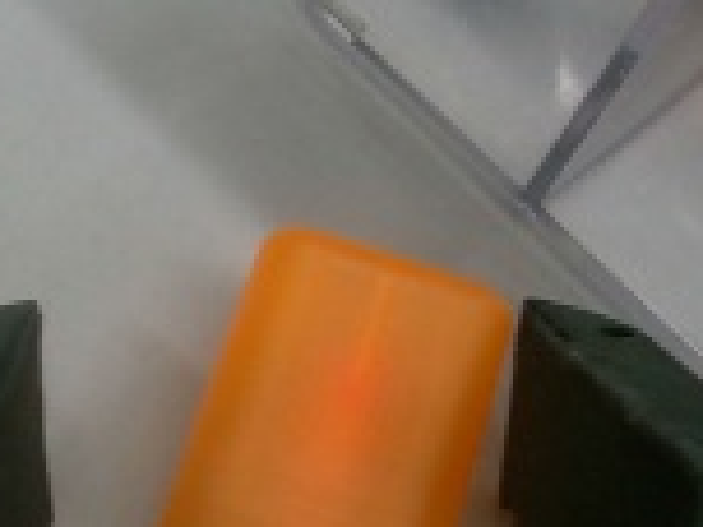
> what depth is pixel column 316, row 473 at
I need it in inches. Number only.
3.5
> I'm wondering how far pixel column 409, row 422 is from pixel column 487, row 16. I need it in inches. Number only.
2.5
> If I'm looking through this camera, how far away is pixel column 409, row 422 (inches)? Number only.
3.6
